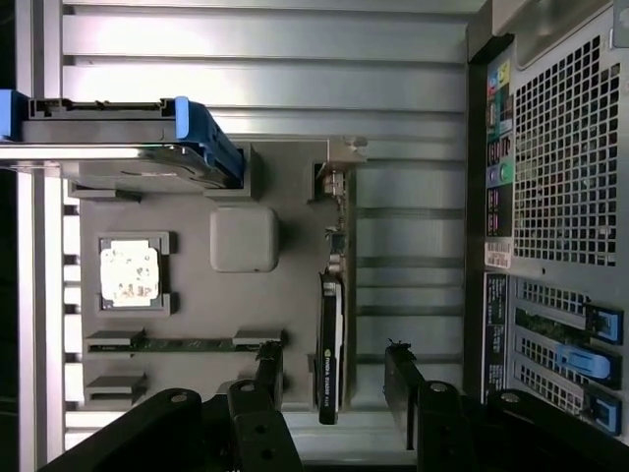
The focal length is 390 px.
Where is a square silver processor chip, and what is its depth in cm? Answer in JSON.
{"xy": [130, 263], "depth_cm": 28.9}
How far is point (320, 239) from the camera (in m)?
0.31
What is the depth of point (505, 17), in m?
0.24
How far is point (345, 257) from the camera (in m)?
0.23
